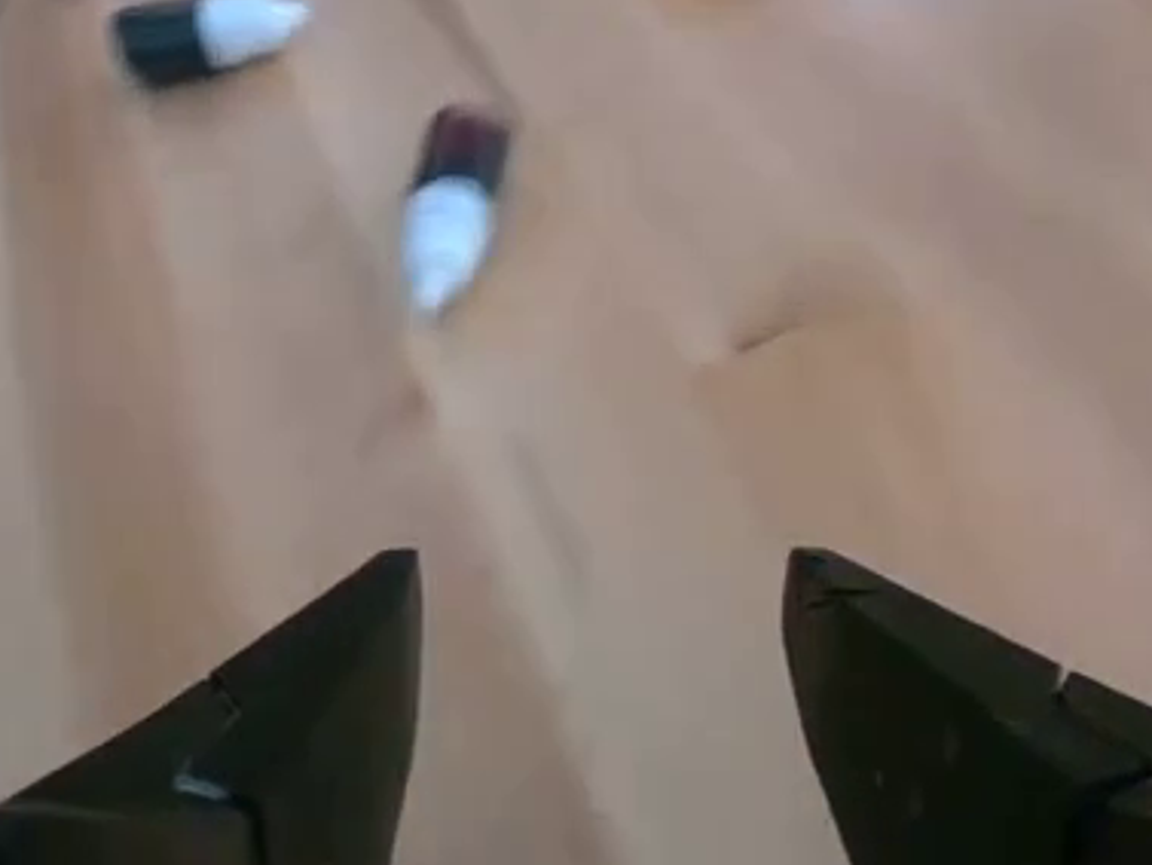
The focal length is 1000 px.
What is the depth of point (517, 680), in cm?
15.7
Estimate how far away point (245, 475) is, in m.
0.187
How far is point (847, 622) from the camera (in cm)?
9.7
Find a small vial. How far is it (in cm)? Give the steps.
Position in the image: (190, 38)
Endpoints: (121, 52), (310, 14)
Apparent size = √((310 − 121)² + (52 − 14)²) = 193 px
Physical size ≈ 4.9 cm
Distance = focal length × physical size / apparent size = 1000 × 4.9 / 193 = 25.4 cm
